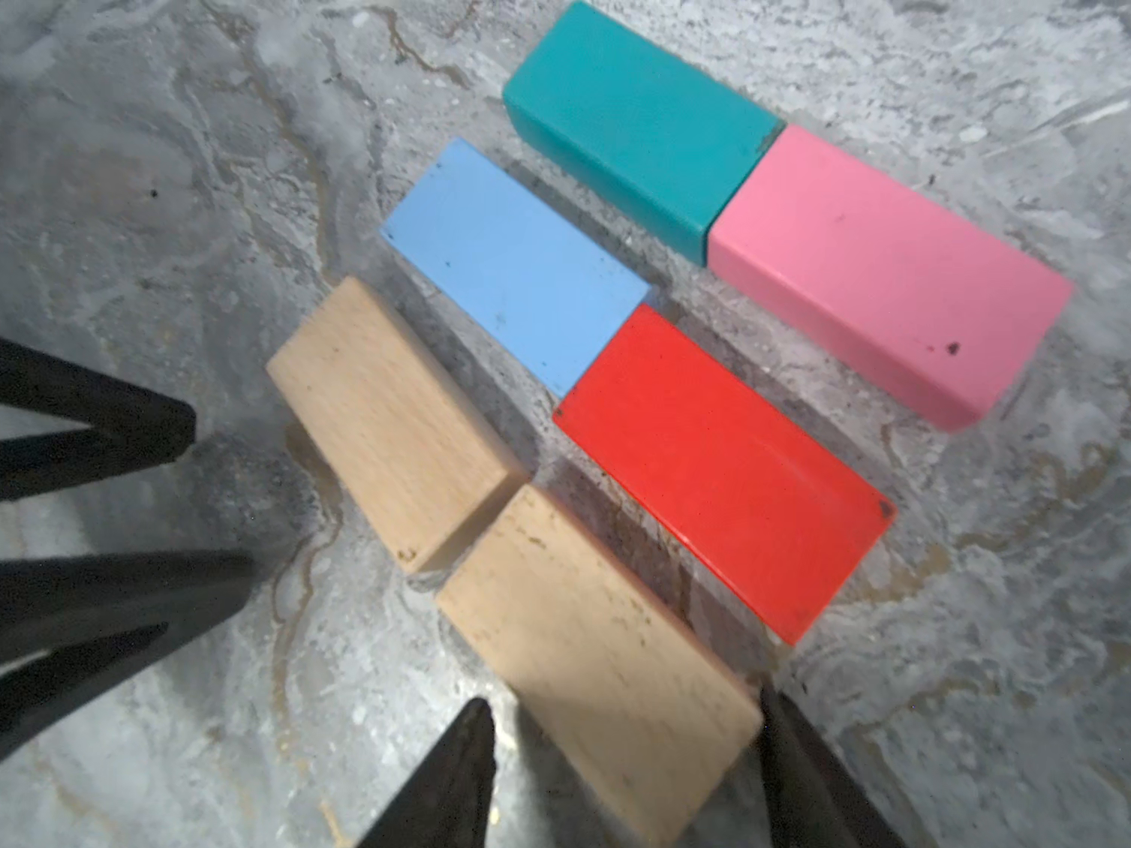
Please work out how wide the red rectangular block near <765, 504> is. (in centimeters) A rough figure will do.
3 cm.
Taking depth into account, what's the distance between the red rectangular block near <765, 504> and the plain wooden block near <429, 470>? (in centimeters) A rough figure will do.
7 cm.
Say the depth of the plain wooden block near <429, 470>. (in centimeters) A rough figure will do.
10 cm.
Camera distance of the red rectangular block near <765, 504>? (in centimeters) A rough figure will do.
9 cm.
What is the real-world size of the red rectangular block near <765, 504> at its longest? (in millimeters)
59 mm.
